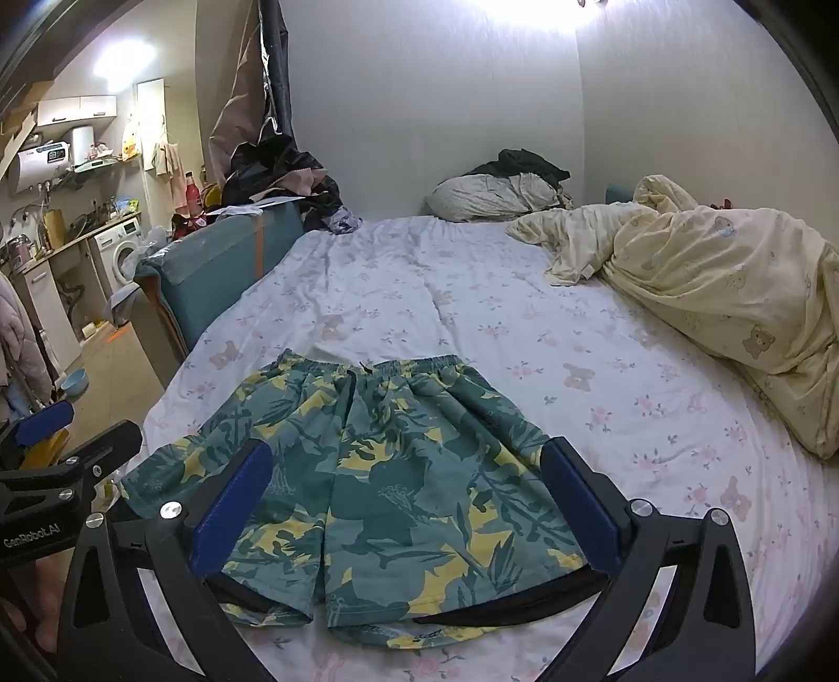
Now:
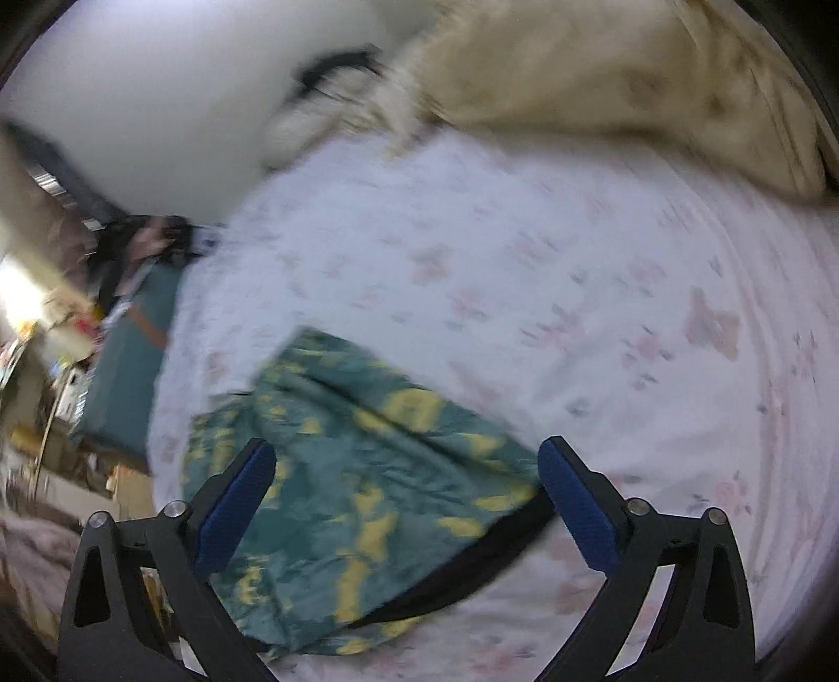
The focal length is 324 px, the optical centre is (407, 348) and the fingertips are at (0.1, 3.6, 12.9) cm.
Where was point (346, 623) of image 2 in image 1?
[417, 615]
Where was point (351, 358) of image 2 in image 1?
[502, 402]
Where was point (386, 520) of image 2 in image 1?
[497, 536]
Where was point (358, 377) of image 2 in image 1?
[510, 419]
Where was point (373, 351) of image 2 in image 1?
[518, 409]
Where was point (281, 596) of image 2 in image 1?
[337, 564]
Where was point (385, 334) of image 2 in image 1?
[531, 402]
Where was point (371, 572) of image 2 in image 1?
[469, 574]
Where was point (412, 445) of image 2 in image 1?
[543, 488]
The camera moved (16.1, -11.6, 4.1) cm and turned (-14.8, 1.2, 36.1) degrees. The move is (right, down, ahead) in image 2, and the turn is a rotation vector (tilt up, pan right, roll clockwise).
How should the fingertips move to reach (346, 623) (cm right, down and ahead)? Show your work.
In image 1: (417, 615)
Lens distortion: too large to triangulate
Depth ≈ 19.6 cm
Right of the camera ≈ -5.1 cm
Down from the camera ≈ 23.3 cm
From the fingertips = (right, down, depth) − fingertips = (-5.1, 23.3, 19.6) − (0.1, 3.6, 12.9) = (-5.2, 19.7, 6.7) cm
Between the fingers? no
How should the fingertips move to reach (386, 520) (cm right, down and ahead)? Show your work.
In image 1: (497, 536)
Lens distortion: too large to triangulate
Depth ≈ 24.7 cm
Right of the camera ≈ -1.7 cm
Down from the camera ≈ 14.6 cm
From the fingertips = (right, down, depth) − fingertips = (-1.7, 14.6, 24.7) − (0.1, 3.6, 12.9) = (-1.8, 11.0, 11.8) cm
Between the fingers? no
